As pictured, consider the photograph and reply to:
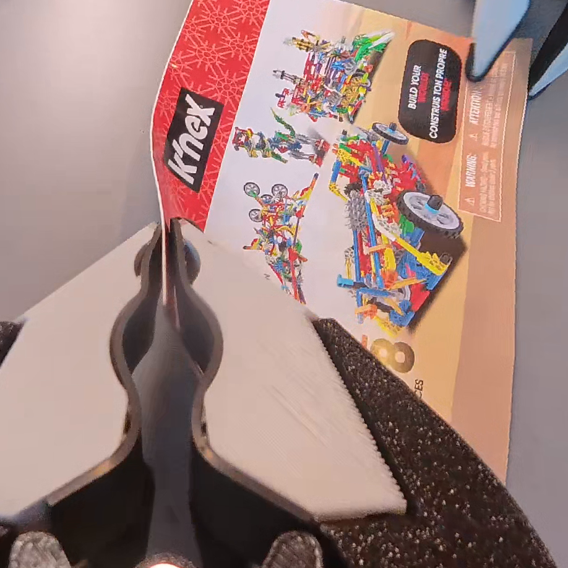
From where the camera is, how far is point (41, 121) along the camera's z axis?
0.174 meters

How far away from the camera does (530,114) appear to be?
0.785ft

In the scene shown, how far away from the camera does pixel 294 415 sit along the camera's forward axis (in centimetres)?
8.0

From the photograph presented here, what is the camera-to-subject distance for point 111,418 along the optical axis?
72mm
